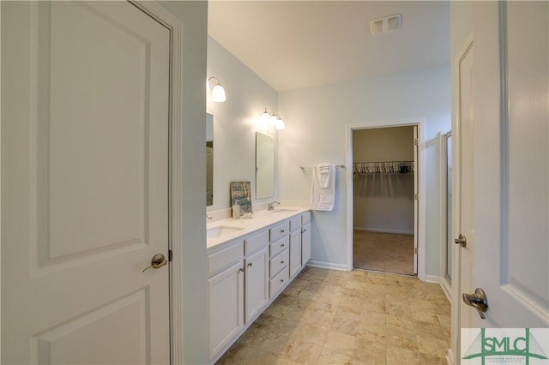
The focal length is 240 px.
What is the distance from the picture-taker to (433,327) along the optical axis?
1994mm

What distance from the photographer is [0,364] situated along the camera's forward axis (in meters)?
0.63

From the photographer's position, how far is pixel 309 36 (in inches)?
88.3

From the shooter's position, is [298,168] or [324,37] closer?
[324,37]

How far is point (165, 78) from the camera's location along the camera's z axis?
42.2 inches

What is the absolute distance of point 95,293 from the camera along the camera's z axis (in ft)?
2.70

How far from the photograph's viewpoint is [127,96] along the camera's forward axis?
933mm

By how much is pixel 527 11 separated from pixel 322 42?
6.85 ft

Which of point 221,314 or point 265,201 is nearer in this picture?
point 221,314

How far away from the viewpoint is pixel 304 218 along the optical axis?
10.4 ft

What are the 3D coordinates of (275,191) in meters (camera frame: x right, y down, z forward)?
(0.02, 0.14, 3.60)

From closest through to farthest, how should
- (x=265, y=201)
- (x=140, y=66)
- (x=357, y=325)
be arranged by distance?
1. (x=140, y=66)
2. (x=357, y=325)
3. (x=265, y=201)

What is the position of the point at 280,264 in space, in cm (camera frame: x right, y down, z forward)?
(6, 84, 244)

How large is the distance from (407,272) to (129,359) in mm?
3290

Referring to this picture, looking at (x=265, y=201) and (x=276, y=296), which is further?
(x=265, y=201)

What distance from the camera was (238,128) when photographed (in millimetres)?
2736

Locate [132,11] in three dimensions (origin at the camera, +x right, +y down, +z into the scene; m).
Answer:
(-0.56, -0.68, 0.94)

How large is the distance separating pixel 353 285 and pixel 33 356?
2.76 metres

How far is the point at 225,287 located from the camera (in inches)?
64.1

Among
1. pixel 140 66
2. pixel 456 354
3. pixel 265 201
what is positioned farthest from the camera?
pixel 265 201

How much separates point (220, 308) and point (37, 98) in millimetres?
1449

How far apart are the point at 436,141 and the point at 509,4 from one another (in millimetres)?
2678

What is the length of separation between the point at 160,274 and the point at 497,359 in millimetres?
1160
